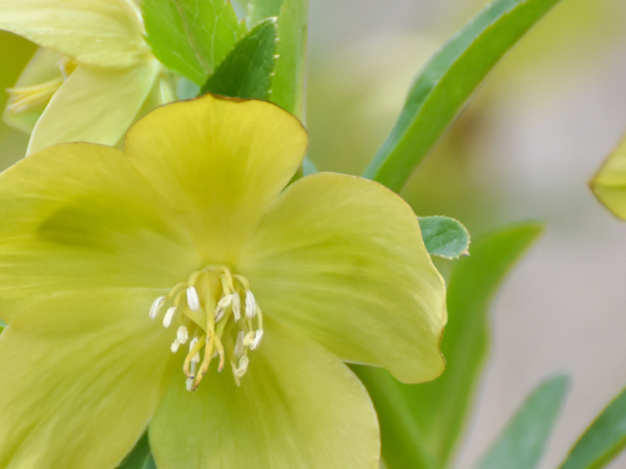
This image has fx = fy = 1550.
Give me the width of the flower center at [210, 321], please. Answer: 1.3 centimeters
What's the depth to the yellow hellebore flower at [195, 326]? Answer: 16.7 centimeters
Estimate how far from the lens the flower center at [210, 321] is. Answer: 15.8 centimeters
